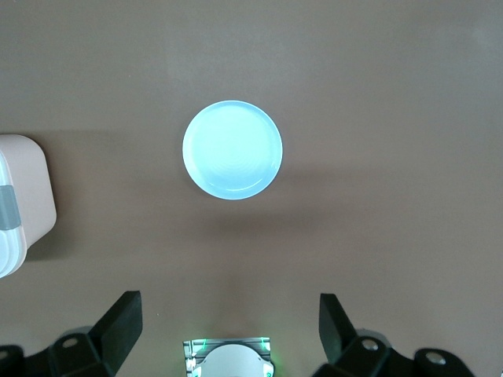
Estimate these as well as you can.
What's the minimum gripper opening that fits around the blue plate, in cm?

roughly 18.5 centimetres

